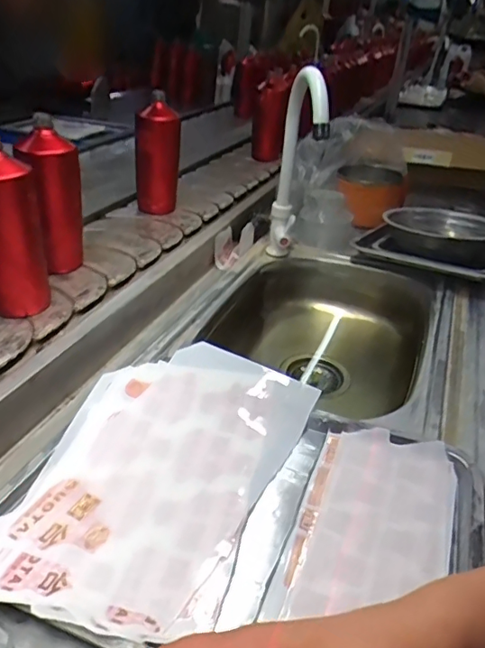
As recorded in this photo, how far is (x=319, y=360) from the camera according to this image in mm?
801

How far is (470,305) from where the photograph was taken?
2.705ft

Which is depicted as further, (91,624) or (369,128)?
(369,128)

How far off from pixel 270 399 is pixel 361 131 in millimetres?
798

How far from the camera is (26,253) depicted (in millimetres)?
641

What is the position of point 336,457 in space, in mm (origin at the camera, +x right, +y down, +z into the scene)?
(93, 132, 515)

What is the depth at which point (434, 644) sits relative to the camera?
0.765 ft

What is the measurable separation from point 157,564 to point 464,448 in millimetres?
325

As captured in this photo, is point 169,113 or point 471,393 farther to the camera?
point 169,113

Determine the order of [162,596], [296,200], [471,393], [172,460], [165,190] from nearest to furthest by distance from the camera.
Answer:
[162,596]
[172,460]
[471,393]
[165,190]
[296,200]

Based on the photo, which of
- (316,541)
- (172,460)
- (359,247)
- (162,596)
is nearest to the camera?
(162,596)

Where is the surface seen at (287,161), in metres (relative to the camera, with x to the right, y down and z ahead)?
(0.073, -0.266, 0.850)

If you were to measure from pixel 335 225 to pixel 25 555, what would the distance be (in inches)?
29.97

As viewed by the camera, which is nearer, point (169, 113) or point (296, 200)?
point (169, 113)

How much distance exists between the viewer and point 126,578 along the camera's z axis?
0.392 metres

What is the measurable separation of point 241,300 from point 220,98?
1.583 m

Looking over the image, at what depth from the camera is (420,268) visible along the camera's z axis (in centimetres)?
86.3

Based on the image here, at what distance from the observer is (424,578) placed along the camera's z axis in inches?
15.73

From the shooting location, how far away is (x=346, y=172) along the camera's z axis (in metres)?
1.163

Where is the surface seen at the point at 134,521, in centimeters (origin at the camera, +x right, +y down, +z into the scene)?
(-9.1, 16.7, 44.2)

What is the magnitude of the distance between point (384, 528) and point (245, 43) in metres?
2.477

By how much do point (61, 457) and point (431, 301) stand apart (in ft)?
2.057

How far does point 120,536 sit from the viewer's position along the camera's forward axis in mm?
427
